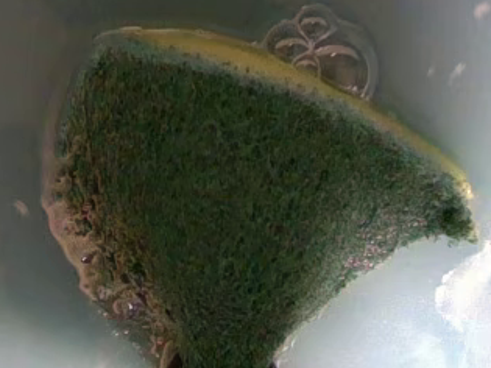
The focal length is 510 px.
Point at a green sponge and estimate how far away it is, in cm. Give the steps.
Pixel: (242, 187)
Endpoints: (78, 75), (319, 308)
Size in pixels = sqrt((319 - 78)^2 + (308 - 75)^2) = 335 px
Physical size ≈ 5.3 cm
Distance from the camera = focal length * physical size / size in pixels = 510 * 5.3 / 335 = 8.1 cm
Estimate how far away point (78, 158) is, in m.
0.08
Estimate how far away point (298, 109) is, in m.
0.07
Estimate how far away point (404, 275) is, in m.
0.10
